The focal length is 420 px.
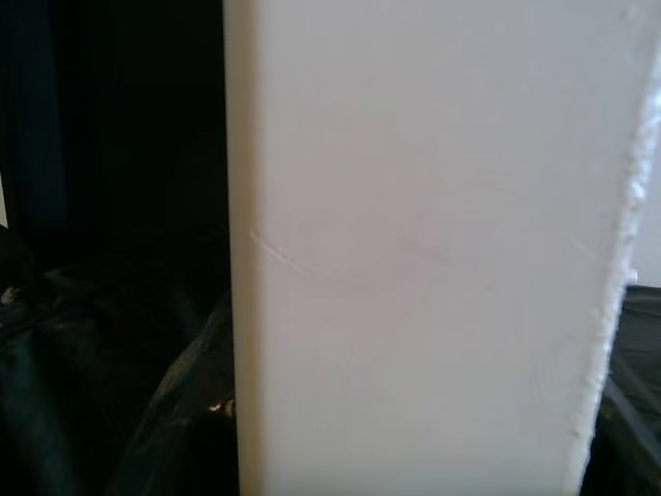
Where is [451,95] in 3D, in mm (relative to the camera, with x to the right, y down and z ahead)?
(16, -19, 54)

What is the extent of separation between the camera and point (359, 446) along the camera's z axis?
0.06m

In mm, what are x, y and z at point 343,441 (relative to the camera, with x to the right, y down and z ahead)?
(2, 27, 57)

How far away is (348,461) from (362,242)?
3.1 cm

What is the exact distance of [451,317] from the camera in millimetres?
55

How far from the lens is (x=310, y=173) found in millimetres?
54

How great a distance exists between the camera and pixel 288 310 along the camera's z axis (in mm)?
55

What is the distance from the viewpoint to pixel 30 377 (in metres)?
0.27

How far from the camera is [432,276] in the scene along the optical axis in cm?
5.5

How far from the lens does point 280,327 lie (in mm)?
55

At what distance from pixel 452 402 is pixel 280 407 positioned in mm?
23

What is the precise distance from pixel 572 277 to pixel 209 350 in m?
0.06

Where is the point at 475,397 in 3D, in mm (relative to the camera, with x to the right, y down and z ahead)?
(20, 21, 56)

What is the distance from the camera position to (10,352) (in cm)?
29.8

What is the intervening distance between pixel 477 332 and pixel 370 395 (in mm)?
17

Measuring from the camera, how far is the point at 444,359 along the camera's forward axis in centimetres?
5.6

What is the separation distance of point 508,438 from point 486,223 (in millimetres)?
30

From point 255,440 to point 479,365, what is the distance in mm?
32
